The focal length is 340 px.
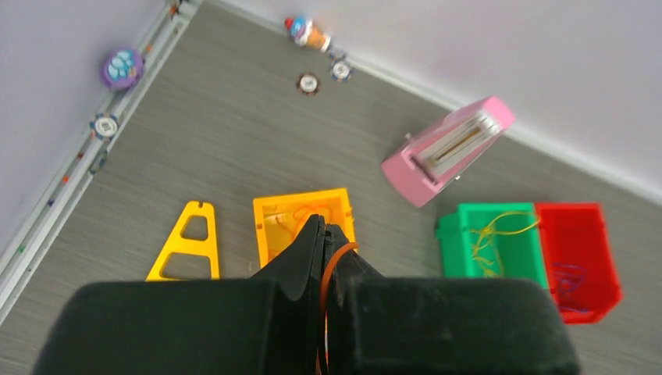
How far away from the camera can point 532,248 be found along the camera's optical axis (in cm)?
47.4

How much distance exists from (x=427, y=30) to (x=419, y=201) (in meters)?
0.251

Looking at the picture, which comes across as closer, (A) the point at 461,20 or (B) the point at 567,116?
(A) the point at 461,20

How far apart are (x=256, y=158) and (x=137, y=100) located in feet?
0.636

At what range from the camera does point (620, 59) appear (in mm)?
429

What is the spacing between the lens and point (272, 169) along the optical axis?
50.5cm

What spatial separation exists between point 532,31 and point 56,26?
584 mm

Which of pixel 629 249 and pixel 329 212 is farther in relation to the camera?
pixel 629 249

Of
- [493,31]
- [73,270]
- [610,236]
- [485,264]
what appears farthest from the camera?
[610,236]

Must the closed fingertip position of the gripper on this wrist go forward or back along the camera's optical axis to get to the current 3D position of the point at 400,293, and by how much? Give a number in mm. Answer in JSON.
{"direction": "back", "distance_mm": 116}

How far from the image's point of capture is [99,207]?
1.468 feet

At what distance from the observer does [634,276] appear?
22.95 inches

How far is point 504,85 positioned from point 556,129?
140mm

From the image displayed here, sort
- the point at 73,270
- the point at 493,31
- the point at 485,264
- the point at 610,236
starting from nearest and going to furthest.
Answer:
the point at 73,270 < the point at 493,31 < the point at 485,264 < the point at 610,236

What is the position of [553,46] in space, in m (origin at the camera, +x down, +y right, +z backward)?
(-0.189, 0.297, -0.444)

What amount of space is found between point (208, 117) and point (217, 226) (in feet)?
0.540

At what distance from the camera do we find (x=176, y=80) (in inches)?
20.06

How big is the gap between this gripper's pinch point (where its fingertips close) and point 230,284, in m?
0.116

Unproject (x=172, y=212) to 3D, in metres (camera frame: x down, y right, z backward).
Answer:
(0.034, -0.218, -0.463)

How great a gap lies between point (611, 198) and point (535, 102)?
252 millimetres

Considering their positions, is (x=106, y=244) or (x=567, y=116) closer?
(x=106, y=244)

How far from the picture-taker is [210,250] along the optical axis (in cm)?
44.6

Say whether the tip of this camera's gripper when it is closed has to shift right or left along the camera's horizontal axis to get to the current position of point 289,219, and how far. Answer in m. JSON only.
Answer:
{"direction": "left", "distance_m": 0.057}

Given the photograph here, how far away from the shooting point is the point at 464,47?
1.625 feet

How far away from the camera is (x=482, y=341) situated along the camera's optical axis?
0.031m

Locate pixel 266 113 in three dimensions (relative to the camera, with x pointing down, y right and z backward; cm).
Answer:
(-11.6, -10.0, -52.4)

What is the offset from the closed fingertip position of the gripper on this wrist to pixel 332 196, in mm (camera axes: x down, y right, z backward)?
(-8, 6, -283)
